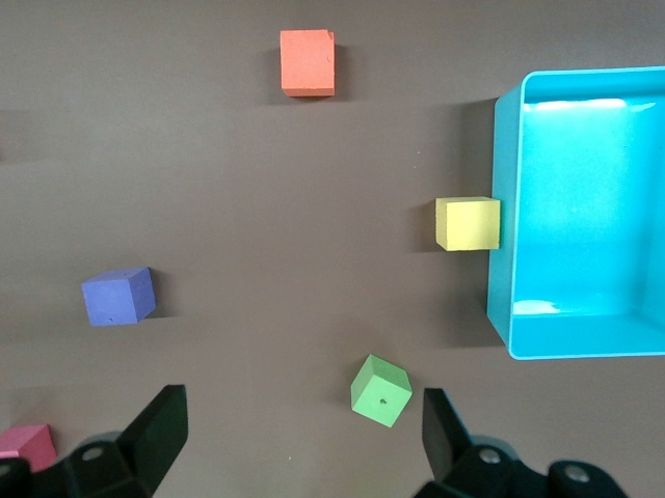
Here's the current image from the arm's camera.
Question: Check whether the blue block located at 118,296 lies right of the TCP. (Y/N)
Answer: N

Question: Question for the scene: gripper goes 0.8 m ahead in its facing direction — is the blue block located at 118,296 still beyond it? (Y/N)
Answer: N

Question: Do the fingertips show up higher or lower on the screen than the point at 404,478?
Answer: higher

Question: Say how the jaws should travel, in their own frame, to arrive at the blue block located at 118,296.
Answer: left 0.262 m, down 0.039 m, forward 0.347 m

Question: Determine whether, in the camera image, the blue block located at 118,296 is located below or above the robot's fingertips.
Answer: above

